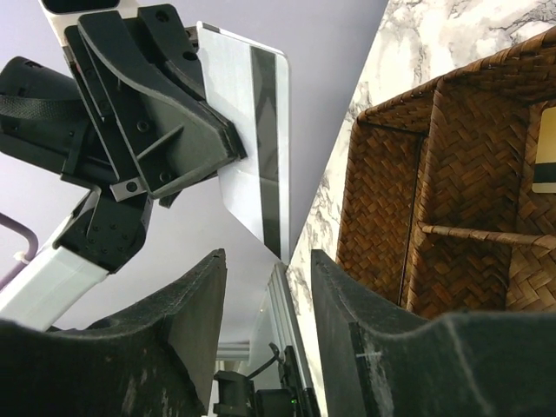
the point at (x=539, y=211) depth (from camera) ... 0.216 m
the point at (x=467, y=142) z distance from camera ... 0.218 m
closer: the point at (x=201, y=269) or the point at (x=115, y=127) ... The point at (x=201, y=269)
the point at (x=135, y=268) camera range ... 0.700 m
the point at (x=342, y=29) depth (from camera) ... 0.498 m
depth of the point at (x=487, y=248) ... 0.227 m
